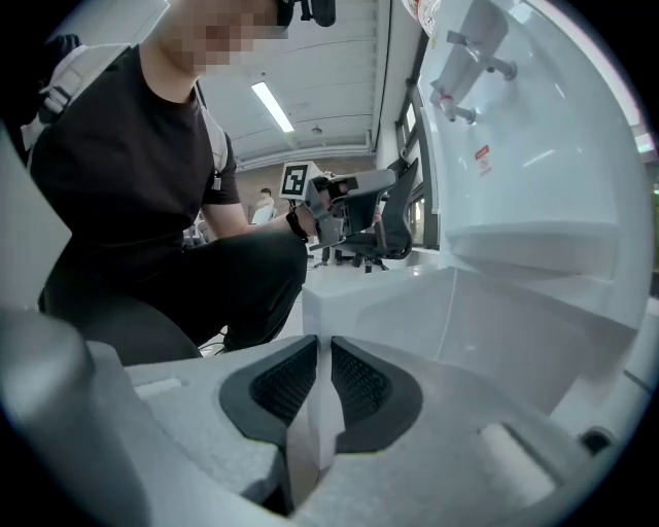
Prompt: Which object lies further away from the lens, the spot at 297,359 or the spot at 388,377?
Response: spot at 297,359

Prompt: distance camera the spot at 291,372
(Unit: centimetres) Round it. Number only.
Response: 7

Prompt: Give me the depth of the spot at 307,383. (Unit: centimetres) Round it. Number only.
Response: 9

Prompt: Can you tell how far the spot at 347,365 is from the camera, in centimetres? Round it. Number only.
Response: 8

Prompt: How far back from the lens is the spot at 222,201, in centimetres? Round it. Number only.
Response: 36

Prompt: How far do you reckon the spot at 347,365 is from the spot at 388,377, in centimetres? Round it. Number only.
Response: 3

